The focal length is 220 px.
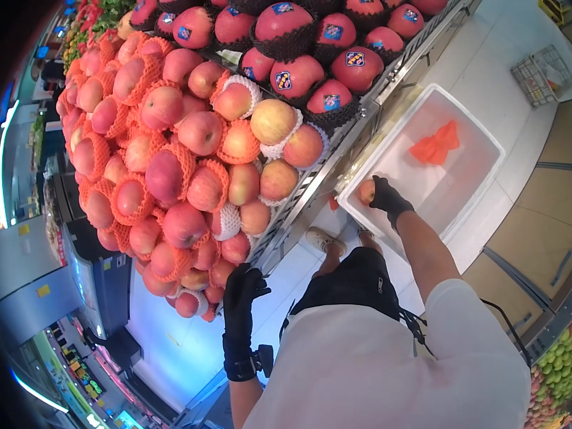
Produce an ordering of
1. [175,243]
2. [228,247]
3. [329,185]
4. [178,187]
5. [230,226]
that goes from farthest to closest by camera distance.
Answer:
[329,185]
[228,247]
[230,226]
[175,243]
[178,187]

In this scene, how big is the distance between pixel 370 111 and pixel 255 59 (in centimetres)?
29.1

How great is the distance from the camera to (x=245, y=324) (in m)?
0.391

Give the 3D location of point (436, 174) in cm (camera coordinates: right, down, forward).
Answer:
(52.0, -14.7, 63.5)

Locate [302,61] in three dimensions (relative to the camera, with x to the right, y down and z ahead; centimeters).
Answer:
(1.8, -26.1, 31.0)

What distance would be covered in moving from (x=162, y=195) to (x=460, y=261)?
64.92 inches

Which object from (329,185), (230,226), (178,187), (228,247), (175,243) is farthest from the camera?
(329,185)

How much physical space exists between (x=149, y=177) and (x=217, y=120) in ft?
0.497

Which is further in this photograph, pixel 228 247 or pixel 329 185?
pixel 329 185

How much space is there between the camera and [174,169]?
322mm

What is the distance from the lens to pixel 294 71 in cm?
31.6

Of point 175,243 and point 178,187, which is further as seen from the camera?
point 175,243

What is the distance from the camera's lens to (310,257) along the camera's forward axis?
1.475m

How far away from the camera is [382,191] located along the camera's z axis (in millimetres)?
601

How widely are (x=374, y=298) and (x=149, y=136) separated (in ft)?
1.779

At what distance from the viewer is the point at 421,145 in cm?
59.4

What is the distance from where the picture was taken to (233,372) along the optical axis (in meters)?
0.334

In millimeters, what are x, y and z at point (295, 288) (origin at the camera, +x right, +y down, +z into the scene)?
(62, 521, 1508)

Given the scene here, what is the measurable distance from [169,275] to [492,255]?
5.037 feet

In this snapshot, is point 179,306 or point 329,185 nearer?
point 179,306

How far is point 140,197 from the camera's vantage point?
0.361 meters

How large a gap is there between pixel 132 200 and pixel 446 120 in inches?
37.65

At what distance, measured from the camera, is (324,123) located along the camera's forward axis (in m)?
0.379
